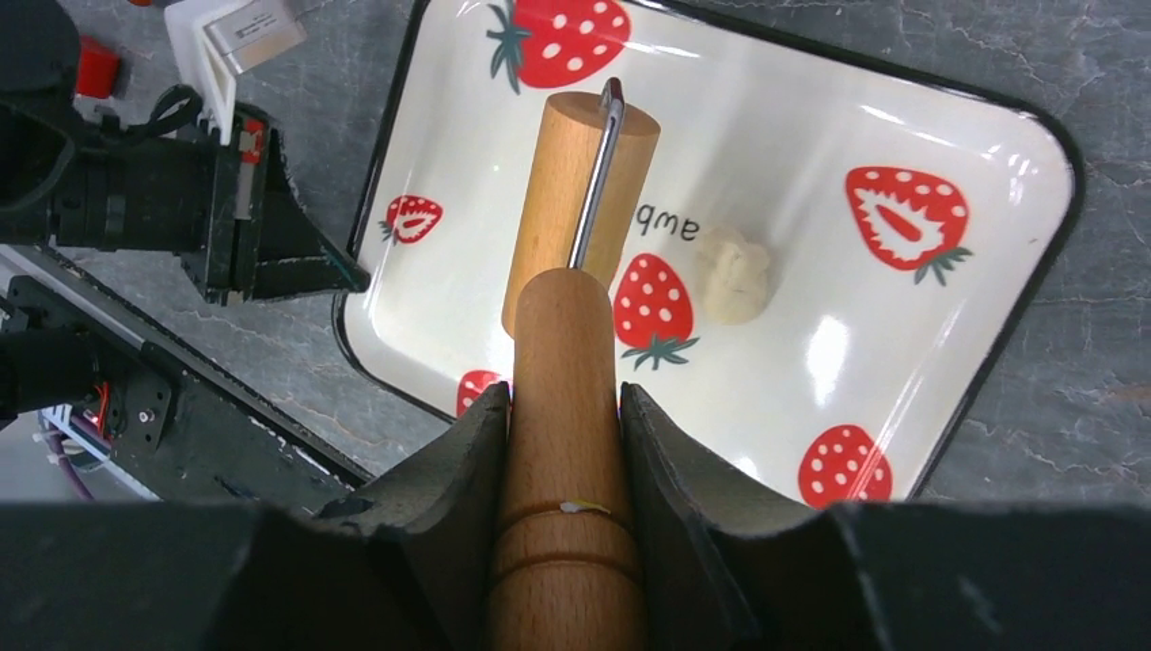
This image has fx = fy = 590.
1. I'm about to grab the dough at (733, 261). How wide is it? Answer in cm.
Just about 3.6 centimetres.
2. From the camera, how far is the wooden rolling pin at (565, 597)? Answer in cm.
It's 9.2 centimetres away.
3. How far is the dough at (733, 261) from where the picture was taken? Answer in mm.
Around 314 millimetres.
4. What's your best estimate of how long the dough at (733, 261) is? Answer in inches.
Probably 2.0 inches.
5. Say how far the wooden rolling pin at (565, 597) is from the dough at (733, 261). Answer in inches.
That's roughly 9.9 inches.
